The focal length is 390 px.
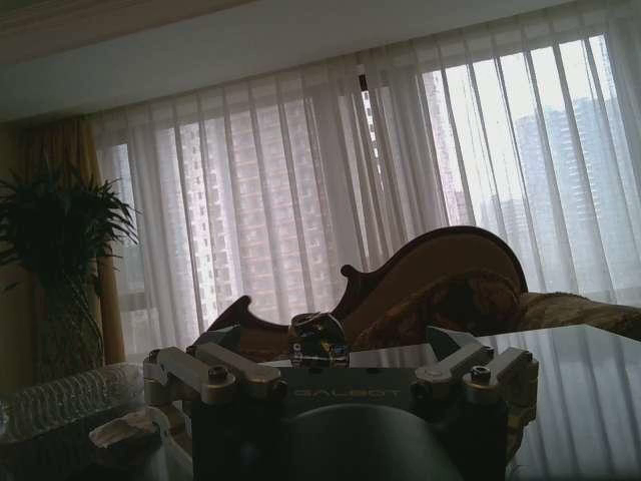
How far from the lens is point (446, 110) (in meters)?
2.54

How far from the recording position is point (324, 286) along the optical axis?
100.81 inches

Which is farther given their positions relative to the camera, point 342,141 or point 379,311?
point 342,141

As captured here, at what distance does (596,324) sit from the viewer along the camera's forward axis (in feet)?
3.39

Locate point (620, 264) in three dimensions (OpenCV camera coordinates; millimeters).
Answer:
(1802, 125, 2304)

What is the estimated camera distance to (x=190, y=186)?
108.13 inches

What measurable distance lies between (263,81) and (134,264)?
1.59 m

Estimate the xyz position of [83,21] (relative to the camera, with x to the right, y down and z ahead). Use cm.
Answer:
(-113.9, -108.4, 190.0)

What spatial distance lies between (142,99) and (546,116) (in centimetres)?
262.3

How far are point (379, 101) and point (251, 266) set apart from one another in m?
1.39

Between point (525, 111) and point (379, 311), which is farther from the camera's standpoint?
point (525, 111)

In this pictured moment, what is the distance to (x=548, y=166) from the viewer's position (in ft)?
7.89

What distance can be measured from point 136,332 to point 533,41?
10.818 ft

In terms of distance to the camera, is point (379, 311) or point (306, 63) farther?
point (306, 63)

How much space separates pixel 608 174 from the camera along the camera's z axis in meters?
2.35

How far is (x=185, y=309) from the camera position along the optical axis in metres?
2.70

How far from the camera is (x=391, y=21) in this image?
214.7 centimetres

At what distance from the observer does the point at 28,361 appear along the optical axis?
2635mm

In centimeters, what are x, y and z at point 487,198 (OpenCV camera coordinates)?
(107.6, -27.8, 246.4)

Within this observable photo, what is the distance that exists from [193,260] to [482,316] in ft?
6.25

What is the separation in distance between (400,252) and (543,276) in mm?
1068
